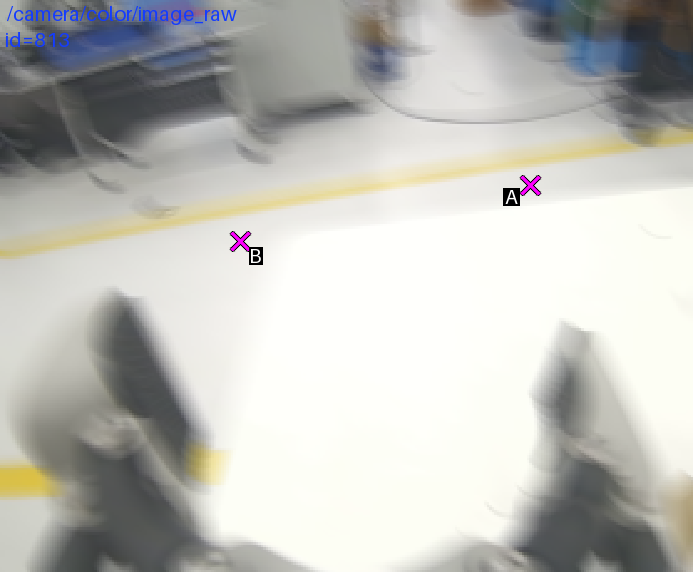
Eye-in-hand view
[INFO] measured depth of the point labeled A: 6 feet.
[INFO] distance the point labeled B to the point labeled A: 5 feet.
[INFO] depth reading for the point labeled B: 7 feet.
